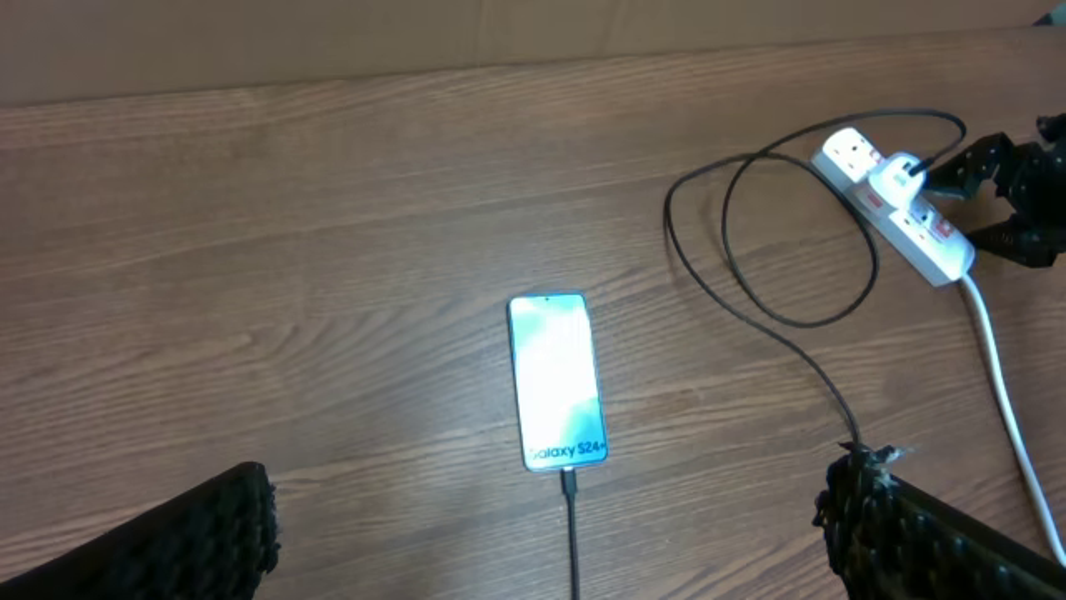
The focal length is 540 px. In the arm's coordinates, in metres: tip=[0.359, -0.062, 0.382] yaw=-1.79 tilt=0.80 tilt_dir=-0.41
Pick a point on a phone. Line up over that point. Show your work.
Phone: at (553, 357)
Where the gripper would land: (446, 484)
Error right in the picture ≈ 0.091 m
Error up in the picture ≈ 0.111 m
Picture right, in the arm's axes = (cos(yaw), sin(yaw)) = (cos(-1.79), sin(-1.79)) = (-0.217, -0.976)
Picture up, in the arm's axes = (-sin(yaw), cos(yaw)) = (0.976, -0.217)
Move = error right × picture right + error up × picture up = 0.091 × (-0.217, -0.976) + 0.111 × (0.976, -0.217) = (0.089, -0.113) m
New position = tip + move = (0.359, -0.062) + (0.089, -0.113) = (0.448, -0.175) m
Length of the move = √(0.089² + (-0.113)²) = 0.144 m
Already lined up (within 0.02 m)? 0.144 ≥ 0.02, so no
